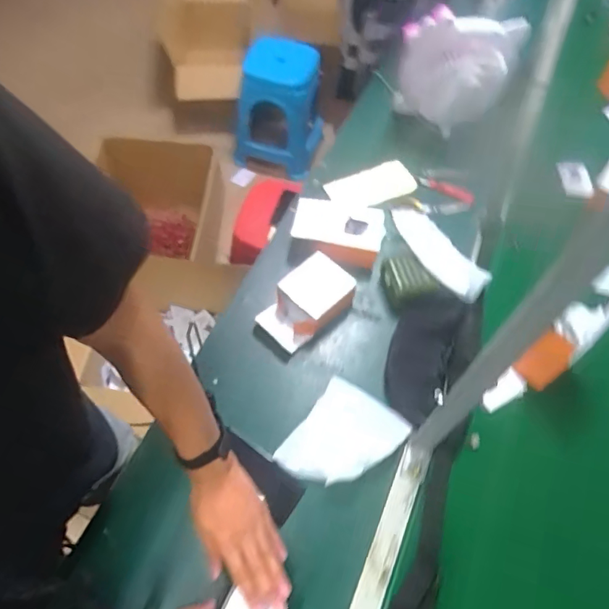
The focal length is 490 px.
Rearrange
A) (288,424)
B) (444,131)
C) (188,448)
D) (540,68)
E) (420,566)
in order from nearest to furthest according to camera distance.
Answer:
(188,448), (420,566), (288,424), (444,131), (540,68)

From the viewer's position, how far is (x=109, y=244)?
1.219 ft

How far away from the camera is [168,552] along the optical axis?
0.719 m

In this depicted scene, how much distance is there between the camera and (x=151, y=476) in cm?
76.3

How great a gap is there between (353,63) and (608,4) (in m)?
0.886

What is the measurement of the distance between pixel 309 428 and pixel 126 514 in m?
0.305

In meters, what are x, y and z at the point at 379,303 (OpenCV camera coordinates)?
(0.143, -0.002, 0.924)

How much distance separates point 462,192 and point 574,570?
2.812 feet

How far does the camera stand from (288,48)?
1.868m

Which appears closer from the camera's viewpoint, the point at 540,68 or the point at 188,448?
the point at 188,448

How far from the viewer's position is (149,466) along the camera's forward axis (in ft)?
2.520

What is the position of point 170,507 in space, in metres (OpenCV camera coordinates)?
(-0.206, 0.313, 0.748)

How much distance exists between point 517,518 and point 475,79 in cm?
103.9

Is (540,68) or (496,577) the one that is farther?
(540,68)

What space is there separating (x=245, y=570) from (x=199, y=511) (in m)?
0.087

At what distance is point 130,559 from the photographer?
2.318 feet

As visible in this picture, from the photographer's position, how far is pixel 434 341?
88.6 cm

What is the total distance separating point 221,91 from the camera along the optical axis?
2115 millimetres

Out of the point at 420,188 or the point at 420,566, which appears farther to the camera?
the point at 420,188

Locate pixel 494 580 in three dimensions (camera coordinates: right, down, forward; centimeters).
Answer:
(44.1, 64.0, 112.7)

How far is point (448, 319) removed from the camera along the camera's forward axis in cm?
89.7

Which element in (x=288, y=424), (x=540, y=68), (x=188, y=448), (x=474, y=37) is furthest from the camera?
(x=540, y=68)

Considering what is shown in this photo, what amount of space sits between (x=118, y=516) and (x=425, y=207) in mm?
824
